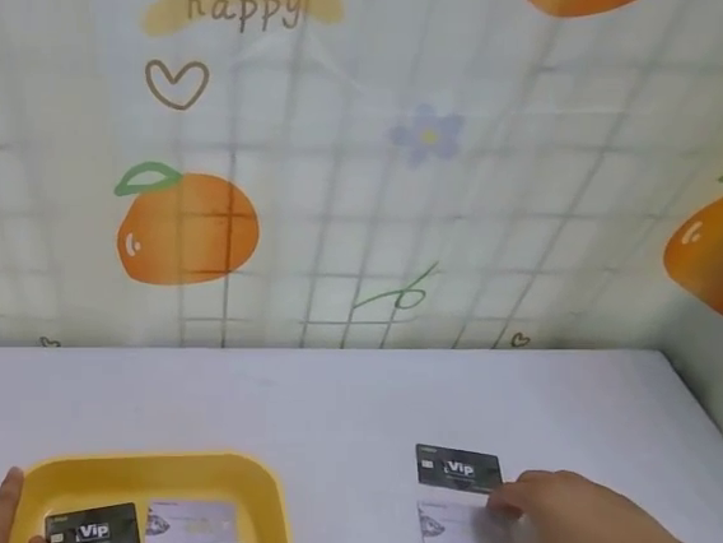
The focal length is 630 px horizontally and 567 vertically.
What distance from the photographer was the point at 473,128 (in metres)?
0.635

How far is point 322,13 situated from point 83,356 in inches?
19.51

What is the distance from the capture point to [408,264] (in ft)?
2.449

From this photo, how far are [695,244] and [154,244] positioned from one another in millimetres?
591

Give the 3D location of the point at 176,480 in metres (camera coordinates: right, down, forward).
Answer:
(-0.175, 0.222, 0.570)

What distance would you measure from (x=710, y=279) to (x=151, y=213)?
627 millimetres

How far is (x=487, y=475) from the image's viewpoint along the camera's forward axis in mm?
671

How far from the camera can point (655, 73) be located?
640 millimetres

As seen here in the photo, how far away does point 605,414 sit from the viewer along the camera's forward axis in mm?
767

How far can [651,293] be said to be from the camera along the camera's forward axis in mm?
853

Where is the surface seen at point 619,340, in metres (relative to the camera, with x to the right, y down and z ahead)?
(0.325, 0.103, 0.909)

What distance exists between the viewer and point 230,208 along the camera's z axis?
654mm

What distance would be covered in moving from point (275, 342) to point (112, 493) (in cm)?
30.8

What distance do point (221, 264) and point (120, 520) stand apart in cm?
32.1

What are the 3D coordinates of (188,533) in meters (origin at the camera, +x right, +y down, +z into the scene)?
(-0.156, 0.268, 0.543)

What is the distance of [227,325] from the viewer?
77.3 centimetres

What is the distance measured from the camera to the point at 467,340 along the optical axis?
866 millimetres

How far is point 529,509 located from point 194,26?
0.520m
